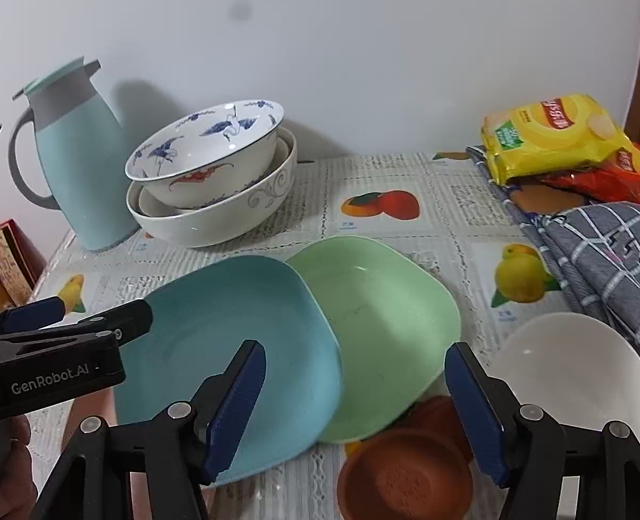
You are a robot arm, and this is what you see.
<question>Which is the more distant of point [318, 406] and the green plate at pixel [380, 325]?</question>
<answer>It would be the green plate at pixel [380, 325].</answer>
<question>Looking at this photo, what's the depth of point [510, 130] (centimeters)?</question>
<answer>It's 30.0 cm away.</answer>
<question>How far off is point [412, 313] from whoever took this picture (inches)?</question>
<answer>Looks like 9.4 in.</answer>
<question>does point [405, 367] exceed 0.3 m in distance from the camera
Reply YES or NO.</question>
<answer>NO</answer>
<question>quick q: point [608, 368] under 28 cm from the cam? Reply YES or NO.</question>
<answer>YES</answer>
